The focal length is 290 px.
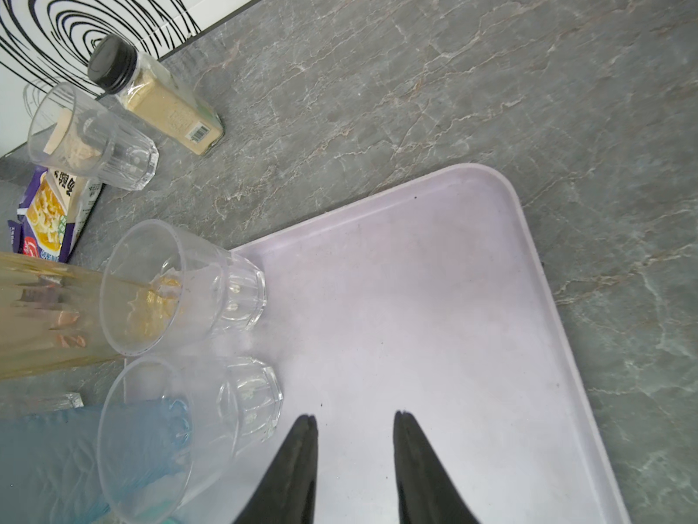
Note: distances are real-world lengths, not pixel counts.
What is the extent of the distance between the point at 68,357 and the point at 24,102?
0.560m

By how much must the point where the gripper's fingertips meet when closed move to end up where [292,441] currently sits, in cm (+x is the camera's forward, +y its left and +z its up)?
(-1.6, 1.5, 0.5)

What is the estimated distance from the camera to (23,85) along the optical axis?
0.483m

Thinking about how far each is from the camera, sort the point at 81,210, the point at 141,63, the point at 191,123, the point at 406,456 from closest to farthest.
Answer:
the point at 406,456
the point at 141,63
the point at 191,123
the point at 81,210

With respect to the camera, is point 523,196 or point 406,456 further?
point 523,196

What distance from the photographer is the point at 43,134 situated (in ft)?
1.055

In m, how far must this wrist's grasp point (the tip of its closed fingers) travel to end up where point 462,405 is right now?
0.122

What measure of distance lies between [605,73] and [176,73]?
1.487ft

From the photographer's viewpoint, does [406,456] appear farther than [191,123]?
No

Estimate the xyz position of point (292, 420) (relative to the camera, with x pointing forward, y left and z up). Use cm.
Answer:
(23.3, 4.5, -11.7)

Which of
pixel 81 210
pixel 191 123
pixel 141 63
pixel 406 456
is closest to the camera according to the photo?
pixel 406 456

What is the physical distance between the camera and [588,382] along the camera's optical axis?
0.166 meters

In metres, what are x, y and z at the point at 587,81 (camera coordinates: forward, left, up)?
(0.192, -0.159, 0.113)

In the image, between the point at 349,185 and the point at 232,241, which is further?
the point at 232,241

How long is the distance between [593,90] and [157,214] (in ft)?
1.386

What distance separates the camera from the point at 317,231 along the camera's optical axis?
0.251 meters

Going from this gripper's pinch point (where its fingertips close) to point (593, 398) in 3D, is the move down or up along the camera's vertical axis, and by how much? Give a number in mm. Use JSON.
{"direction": "down", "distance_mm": 22}

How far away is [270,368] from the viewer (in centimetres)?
24.7

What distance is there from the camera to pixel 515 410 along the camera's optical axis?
0.573 feet

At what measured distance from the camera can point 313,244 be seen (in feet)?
0.827

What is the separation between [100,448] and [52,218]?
1.259 ft

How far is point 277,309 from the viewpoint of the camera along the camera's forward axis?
256 millimetres

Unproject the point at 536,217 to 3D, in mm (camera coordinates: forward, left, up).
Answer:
(190, -123, 27)

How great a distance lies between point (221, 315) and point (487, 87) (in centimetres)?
25.2

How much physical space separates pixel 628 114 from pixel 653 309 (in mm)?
113

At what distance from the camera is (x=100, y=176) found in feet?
1.106

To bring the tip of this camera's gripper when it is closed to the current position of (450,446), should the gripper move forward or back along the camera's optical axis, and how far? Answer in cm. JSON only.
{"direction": "forward", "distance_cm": 9.1}
